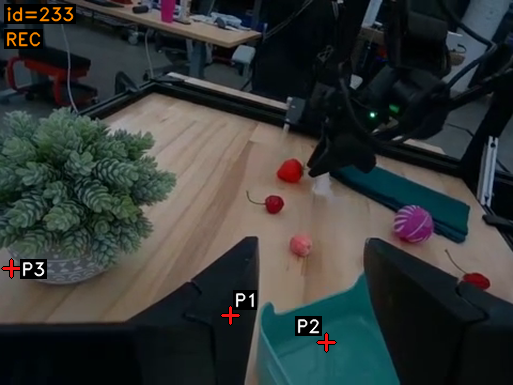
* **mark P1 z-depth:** 7.0 cm
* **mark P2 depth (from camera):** 31.2 cm
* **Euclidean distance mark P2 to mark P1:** 27.6 cm
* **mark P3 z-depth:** 31.8 cm
